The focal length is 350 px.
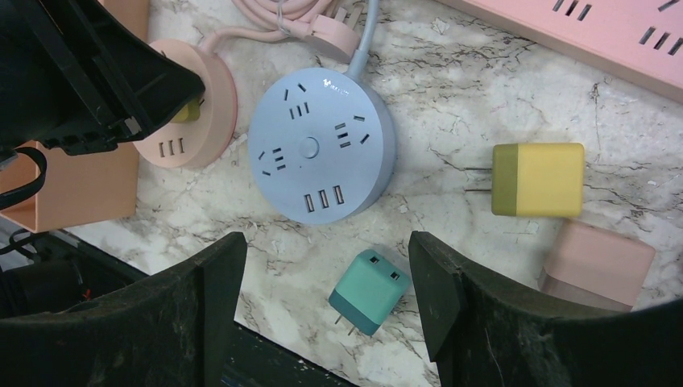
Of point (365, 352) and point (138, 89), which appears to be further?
point (365, 352)

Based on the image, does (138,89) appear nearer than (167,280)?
No

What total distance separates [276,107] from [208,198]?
0.128 meters

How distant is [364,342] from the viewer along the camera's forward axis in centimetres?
27.4

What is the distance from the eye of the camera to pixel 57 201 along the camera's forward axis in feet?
0.988

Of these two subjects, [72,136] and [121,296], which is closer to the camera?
[121,296]

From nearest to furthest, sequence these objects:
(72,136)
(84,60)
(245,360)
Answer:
(84,60) → (72,136) → (245,360)

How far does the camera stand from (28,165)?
326 mm

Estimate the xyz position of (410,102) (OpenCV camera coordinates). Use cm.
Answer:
(4.5, -6.4, 23.8)

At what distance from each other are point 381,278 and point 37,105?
21.3cm

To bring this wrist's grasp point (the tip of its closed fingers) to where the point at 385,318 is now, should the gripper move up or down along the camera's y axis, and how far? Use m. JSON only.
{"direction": "down", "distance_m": 0.065}

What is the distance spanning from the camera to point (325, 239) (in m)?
0.278

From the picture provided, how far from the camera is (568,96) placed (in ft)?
0.656

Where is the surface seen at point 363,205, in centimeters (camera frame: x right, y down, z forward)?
(1.3, 0.7, 24.1)

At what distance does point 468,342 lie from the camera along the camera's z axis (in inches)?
3.32

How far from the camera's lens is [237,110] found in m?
0.300

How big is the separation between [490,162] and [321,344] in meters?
0.196

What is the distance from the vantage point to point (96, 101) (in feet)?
0.602

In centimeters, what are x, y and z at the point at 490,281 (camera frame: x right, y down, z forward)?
(3.7, 2.2, 8.9)

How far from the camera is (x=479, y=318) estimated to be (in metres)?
0.078

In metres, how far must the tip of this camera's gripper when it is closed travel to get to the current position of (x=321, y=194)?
0.097

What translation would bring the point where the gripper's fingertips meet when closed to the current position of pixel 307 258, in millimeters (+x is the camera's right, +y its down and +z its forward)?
(-23, 33, 138)

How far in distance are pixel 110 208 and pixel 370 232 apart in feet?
0.880

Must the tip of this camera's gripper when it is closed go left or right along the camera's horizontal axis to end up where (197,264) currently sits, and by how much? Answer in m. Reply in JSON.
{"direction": "left", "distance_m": 0.036}

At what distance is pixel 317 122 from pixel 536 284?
17.5cm

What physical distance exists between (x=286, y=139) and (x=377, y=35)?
0.096 m

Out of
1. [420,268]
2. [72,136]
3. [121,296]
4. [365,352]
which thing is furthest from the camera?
[365,352]
